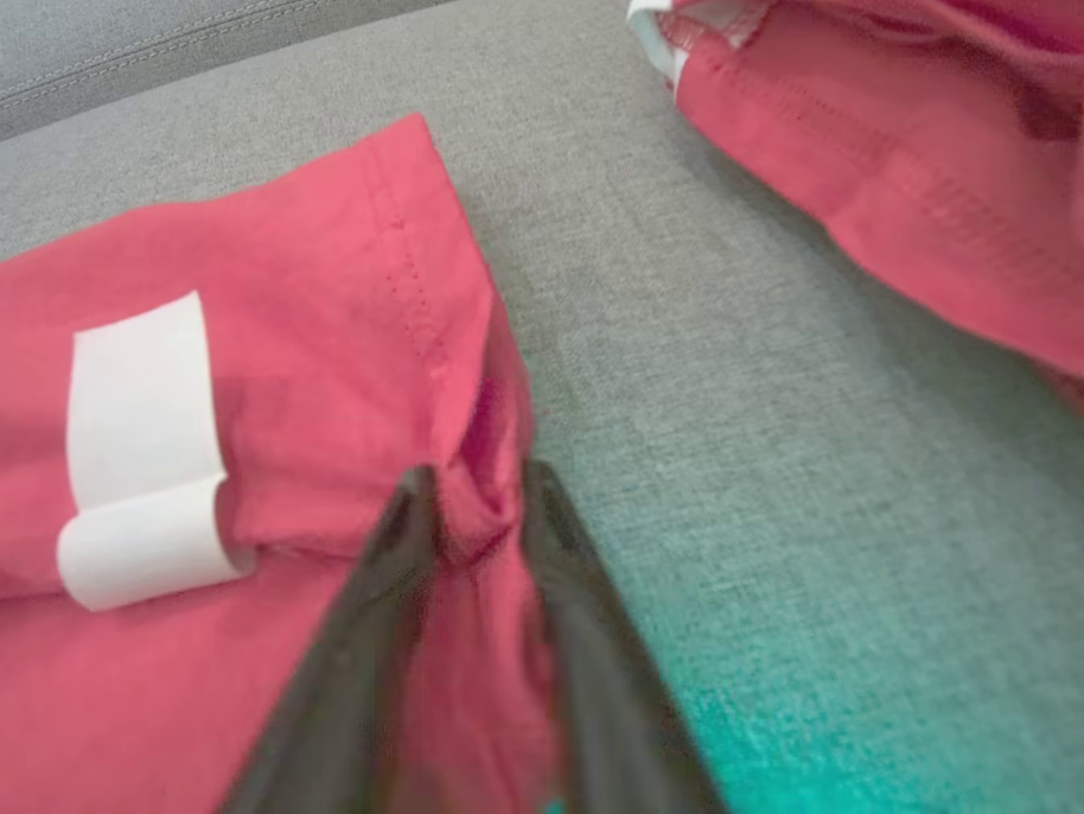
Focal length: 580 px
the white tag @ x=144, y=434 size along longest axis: 5 centimeters
